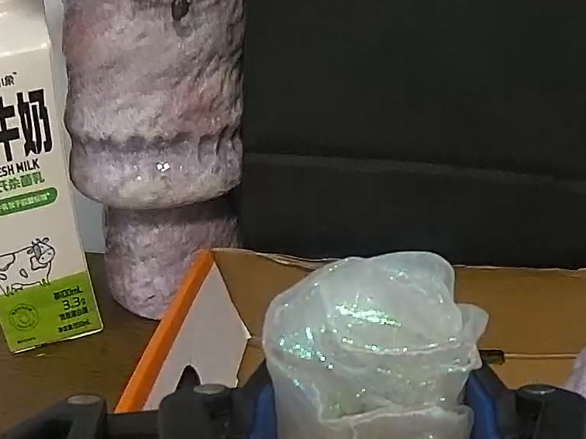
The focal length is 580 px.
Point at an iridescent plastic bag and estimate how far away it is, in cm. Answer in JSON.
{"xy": [372, 347], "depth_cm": 11.3}
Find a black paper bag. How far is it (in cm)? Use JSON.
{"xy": [467, 11], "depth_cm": 30.0}
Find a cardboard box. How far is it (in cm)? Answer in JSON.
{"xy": [544, 312], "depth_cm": 35.6}
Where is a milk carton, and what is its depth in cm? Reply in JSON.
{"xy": [6, 130], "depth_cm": 28.5}
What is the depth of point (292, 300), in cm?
12.2
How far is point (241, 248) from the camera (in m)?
0.363
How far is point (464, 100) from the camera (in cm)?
32.0
